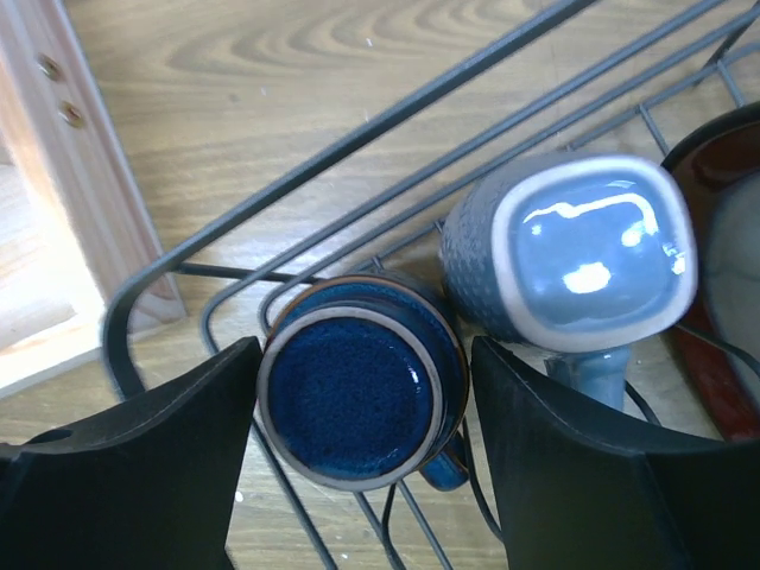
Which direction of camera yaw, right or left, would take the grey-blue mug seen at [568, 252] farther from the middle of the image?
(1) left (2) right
(1)
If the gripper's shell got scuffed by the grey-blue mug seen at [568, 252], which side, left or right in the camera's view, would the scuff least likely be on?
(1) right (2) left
(2)
